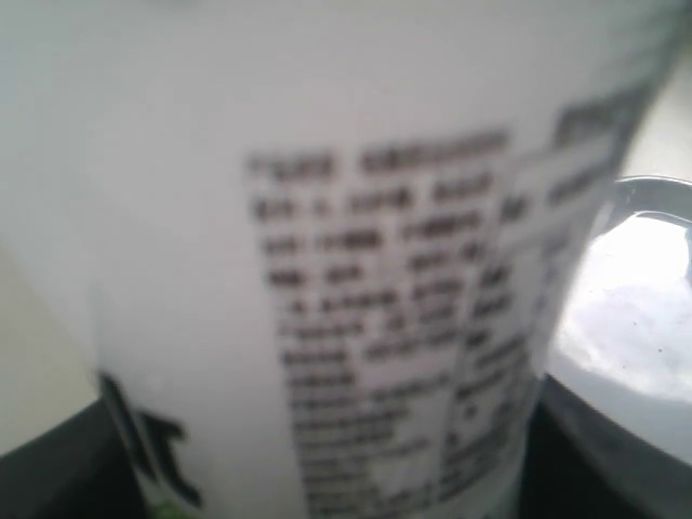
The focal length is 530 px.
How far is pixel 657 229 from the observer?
243mm

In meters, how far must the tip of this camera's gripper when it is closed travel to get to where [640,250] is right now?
0.171

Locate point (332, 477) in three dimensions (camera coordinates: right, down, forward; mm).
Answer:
(-1, 28, 62)

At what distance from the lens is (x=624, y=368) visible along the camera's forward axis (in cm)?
17.9

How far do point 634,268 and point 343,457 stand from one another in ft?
0.658

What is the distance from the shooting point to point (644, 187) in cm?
26.4

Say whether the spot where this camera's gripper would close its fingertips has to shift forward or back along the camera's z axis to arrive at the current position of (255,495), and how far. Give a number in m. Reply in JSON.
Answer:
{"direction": "back", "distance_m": 0.060}

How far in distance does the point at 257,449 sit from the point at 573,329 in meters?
0.163

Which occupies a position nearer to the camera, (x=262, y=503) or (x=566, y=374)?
(x=262, y=503)

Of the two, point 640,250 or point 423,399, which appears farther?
point 640,250

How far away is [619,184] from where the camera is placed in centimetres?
26.8

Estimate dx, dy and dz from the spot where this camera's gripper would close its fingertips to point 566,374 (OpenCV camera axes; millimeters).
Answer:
(72, 14, 58)

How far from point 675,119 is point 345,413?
36.8 centimetres

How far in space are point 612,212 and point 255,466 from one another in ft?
0.790

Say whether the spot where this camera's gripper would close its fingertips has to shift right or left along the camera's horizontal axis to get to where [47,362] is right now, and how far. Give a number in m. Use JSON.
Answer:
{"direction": "left", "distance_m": 0.114}

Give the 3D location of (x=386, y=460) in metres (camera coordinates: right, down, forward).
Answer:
(0.005, 0.026, 0.063)

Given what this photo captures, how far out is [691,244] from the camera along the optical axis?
0.232 m

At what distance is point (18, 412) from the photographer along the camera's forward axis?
0.605 ft

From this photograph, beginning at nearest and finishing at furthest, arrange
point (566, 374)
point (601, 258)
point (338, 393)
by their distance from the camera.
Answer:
point (338, 393), point (566, 374), point (601, 258)

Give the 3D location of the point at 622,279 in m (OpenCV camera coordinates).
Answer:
(0.112, 0.018, 0.217)

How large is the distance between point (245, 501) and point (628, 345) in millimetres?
169

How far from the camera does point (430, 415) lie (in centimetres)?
6.3

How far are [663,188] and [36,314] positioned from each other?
293 mm

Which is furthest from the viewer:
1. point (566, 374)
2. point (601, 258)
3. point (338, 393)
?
point (601, 258)

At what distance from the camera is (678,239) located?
235mm

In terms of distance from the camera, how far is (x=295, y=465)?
62mm
